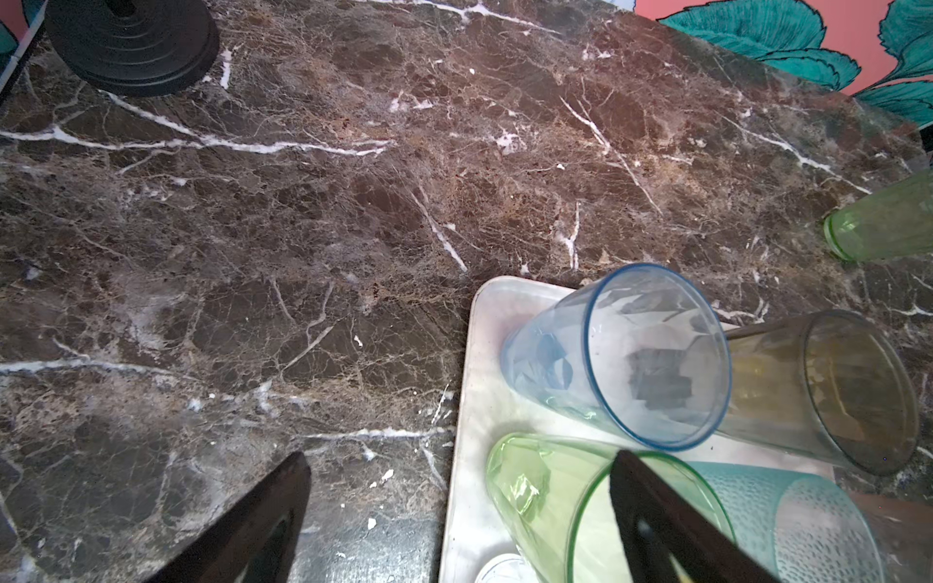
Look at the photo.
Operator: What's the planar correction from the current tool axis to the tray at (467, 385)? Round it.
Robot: right 1 centimetre / down 10 centimetres
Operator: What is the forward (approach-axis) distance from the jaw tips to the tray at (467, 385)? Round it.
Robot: 14 centimetres
